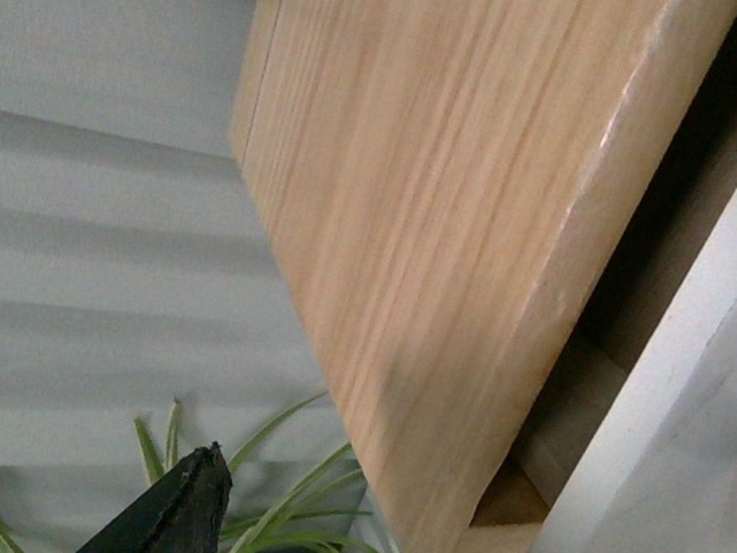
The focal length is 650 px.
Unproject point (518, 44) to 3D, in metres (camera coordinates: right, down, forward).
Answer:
(0.025, -0.039, 0.109)

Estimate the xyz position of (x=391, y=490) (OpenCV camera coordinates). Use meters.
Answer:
(0.005, 0.045, 0.133)

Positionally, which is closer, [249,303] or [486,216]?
[486,216]

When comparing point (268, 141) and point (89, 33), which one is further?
point (89, 33)

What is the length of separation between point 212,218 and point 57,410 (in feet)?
0.565

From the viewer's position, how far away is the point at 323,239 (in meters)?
0.188

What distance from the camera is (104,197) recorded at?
15.67 inches

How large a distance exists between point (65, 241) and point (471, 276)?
34.8cm

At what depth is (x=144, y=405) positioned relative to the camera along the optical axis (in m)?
0.475

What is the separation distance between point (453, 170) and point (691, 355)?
0.057 m

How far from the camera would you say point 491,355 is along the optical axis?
106 mm

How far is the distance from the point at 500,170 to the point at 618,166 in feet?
0.078

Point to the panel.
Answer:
[731,340]

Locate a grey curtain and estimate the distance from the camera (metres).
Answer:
[54,228], 0.393 metres

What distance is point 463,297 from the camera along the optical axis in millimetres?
115

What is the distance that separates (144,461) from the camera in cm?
49.2

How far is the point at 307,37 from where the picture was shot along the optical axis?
22.9 centimetres

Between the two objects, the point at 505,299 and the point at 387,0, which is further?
the point at 387,0

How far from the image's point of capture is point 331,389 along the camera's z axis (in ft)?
0.557
